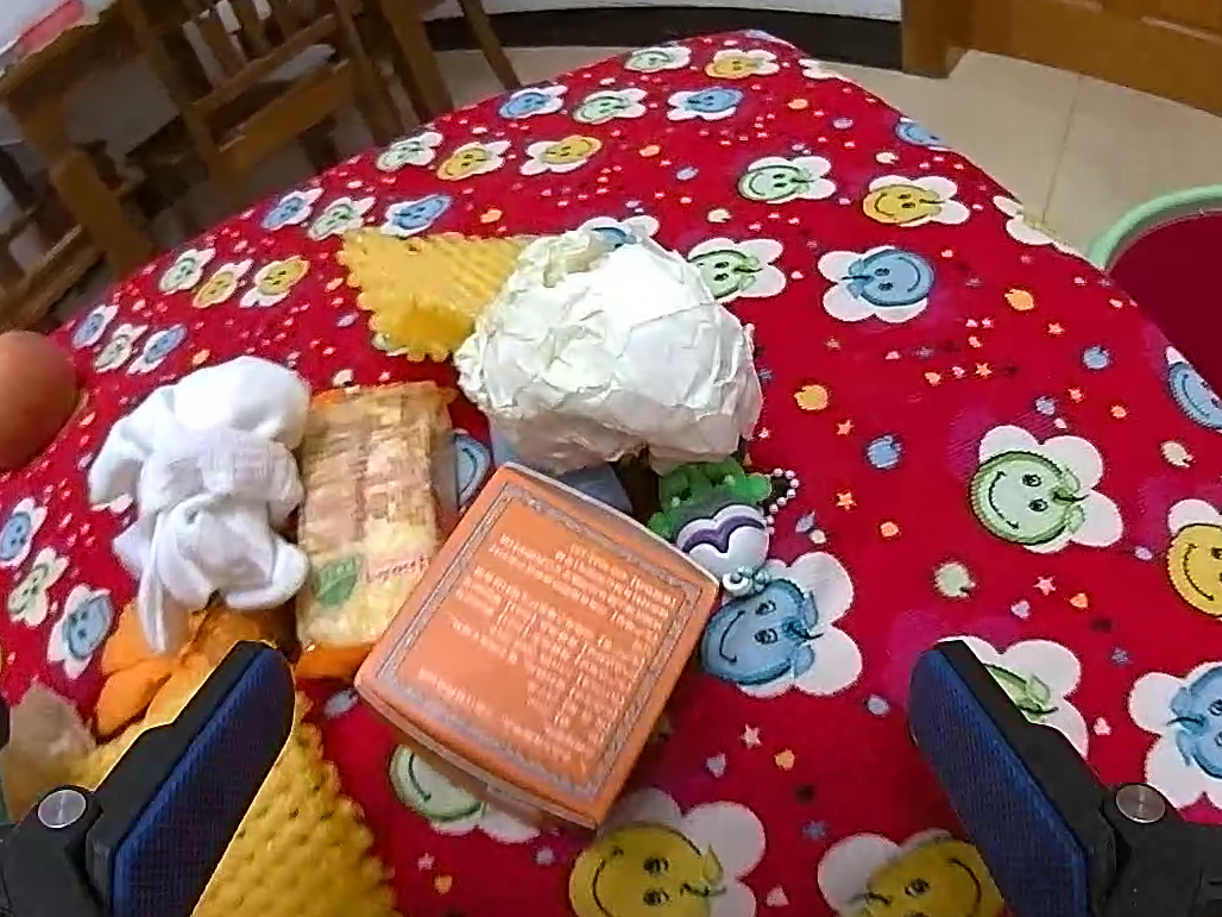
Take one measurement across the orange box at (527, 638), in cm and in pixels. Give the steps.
Real size ≈ 4.4 cm
Opposite edges: (424, 570), (656, 723)
Size in the image = √((656 − 424)² + (723 − 570)²) = 278 px
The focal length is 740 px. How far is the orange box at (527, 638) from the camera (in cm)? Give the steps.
Depth = focal length × real size ÷ size in the image = 740 × 4.4 ÷ 278 = 11.7 cm
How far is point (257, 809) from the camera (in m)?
0.123
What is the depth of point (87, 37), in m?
0.775
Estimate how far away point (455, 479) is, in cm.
19.7
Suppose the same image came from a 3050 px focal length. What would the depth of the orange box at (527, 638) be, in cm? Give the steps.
Depth = focal length × real size ÷ size in the image = 3050 × 4.4 ÷ 278 = 48.3 cm
